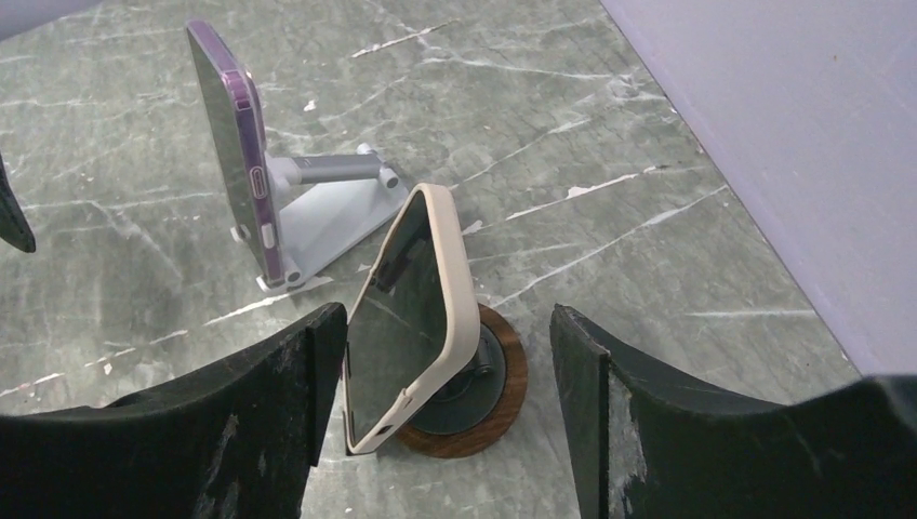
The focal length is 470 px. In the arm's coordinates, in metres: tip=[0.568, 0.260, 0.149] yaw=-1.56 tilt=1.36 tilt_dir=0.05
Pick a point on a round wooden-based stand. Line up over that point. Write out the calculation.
Round wooden-based stand: at (469, 413)
Going straight down, the gripper lands at: (450, 319)
Gap right in the image ~ -0.016 m (measured in the arm's xy plane; from this camera angle, the point appears right of the landing spot)
Gap up in the image ~ -0.008 m
Image right, in the arm's axes = (cos(yaw), sin(yaw)) = (cos(-1.56), sin(-1.56)) = (0.011, -1.000)
Image up, in the arm's axes = (-sin(yaw), cos(yaw)) = (1.000, 0.011)
Move = gap right * image right + gap up * image up = -0.016 * (0.011, -1.000) + (-0.008) * (1.000, 0.011) = (-0.008, 0.016) m
Goal = tip + move = (0.568, 0.260) + (-0.008, 0.016) = (0.560, 0.276) m
Distance to move = sqrt((-0.008)**2 + 0.016**2) = 0.018 m
Lined up before moving (within 0.02 m)? 0.018 < 0.02, so yes
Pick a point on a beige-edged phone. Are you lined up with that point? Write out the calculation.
Beige-edged phone: at (415, 318)
Going straight down, the gripper lands at: (450, 319)
Gap right in the image ~ -0.018 m
Gap up in the image ~ 0.009 m
Image right, in the arm's axes = (cos(yaw), sin(yaw)) = (cos(-1.56), sin(-1.56)) = (0.011, -1.000)
Image up, in the arm's axes = (-sin(yaw), cos(yaw)) = (1.000, 0.011)
Move = gap right * image right + gap up * image up = -0.018 * (0.011, -1.000) + 0.009 * (1.000, 0.011) = (0.009, 0.018) m
Goal = tip + move = (0.568, 0.260) + (0.009, 0.018) = (0.577, 0.278) m
Distance to move = sqrt(0.009**2 + 0.018**2) = 0.02012 m
Lined up (within 0.02 m)? 0.02012 >= 0.02, so no
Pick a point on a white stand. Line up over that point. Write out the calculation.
White stand: at (355, 199)
Going straight down, the gripper lands at: (450, 319)
Gap right in the image ~ -0.103 m
Gap up in the image ~ 0.149 m
Image right, in the arm's axes = (cos(yaw), sin(yaw)) = (cos(-1.56), sin(-1.56)) = (0.011, -1.000)
Image up, in the arm's axes = (-sin(yaw), cos(yaw)) = (1.000, 0.011)
Move = gap right * image right + gap up * image up = -0.103 * (0.011, -1.000) + 0.149 * (1.000, 0.011) = (0.148, 0.105) m
Goal = tip + move = (0.568, 0.260) + (0.148, 0.105) = (0.716, 0.365) m
Distance to move = sqrt(0.148**2 + 0.105**2) = 0.181 m
Lined up before moving (within 0.02 m)? 0.181 >= 0.02, so no
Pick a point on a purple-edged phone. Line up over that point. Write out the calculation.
Purple-edged phone: at (227, 85)
Going straight down, the gripper lands at: (450, 319)
Gap right in the image ~ -0.102 m
Gap up in the image ~ 0.112 m
Image right, in the arm's axes = (cos(yaw), sin(yaw)) = (cos(-1.56), sin(-1.56)) = (0.011, -1.000)
Image up, in the arm's axes = (-sin(yaw), cos(yaw)) = (1.000, 0.011)
Move = gap right * image right + gap up * image up = -0.102 * (0.011, -1.000) + 0.112 * (1.000, 0.011) = (0.111, 0.103) m
Goal = tip + move = (0.568, 0.260) + (0.111, 0.103) = (0.679, 0.363) m
Distance to move = sqrt(0.111**2 + 0.103**2) = 0.151 m
Lined up before moving (within 0.02 m)? 0.151 >= 0.02, so no
